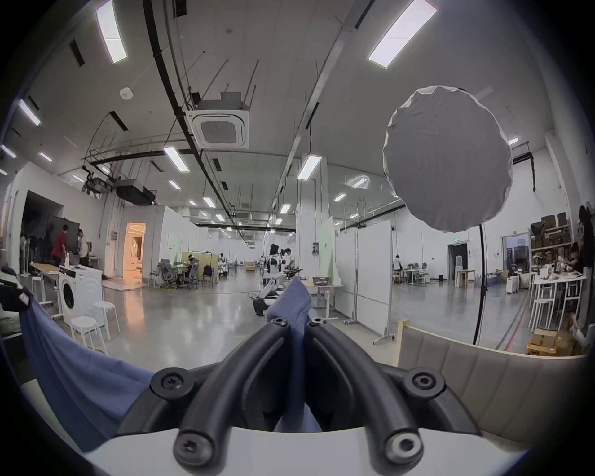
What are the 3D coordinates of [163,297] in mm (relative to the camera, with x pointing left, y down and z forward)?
(3801, 1676, 3905)

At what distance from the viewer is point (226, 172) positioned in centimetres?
708.4

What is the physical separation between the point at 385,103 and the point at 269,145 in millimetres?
4083

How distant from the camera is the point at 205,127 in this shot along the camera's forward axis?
2.337 meters

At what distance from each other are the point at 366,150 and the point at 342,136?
1.193m

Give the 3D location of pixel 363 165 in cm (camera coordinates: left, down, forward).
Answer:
(-273.6, -303.3, 663.5)

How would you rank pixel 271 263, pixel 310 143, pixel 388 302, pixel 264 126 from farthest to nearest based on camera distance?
pixel 310 143
pixel 264 126
pixel 271 263
pixel 388 302

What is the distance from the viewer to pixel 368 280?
2.784 m

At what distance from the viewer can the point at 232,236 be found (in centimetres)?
746.5

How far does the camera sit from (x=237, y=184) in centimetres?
789.0

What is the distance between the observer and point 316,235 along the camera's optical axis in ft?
19.958

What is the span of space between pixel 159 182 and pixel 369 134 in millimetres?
8064

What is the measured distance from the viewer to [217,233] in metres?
7.306

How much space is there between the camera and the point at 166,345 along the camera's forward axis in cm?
167.2

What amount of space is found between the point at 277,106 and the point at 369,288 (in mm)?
4988

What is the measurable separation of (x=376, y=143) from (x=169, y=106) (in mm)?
6638

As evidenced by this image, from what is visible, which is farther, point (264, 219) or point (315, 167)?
point (264, 219)

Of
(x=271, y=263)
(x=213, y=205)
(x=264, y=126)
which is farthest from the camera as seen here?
(x=213, y=205)

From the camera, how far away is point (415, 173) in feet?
2.783

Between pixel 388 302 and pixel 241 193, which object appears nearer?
pixel 388 302

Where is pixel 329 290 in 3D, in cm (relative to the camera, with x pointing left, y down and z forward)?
(-67.2, 108.5, 353.8)

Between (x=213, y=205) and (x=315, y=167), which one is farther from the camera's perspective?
(x=213, y=205)

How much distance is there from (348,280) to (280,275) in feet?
4.641
